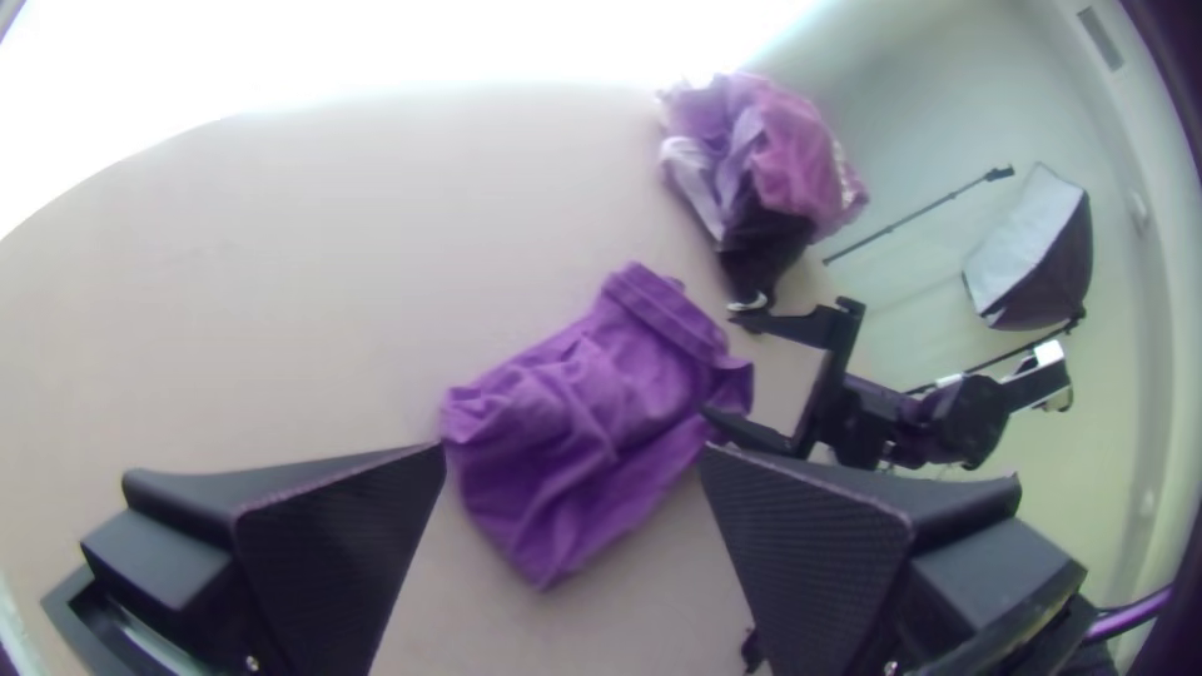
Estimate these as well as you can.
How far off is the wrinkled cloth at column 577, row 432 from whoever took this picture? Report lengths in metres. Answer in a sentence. The wrinkled cloth at column 577, row 432 has a depth from the camera of 0.295 metres.
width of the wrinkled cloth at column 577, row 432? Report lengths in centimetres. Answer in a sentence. For the wrinkled cloth at column 577, row 432, the width is 15.8 centimetres.
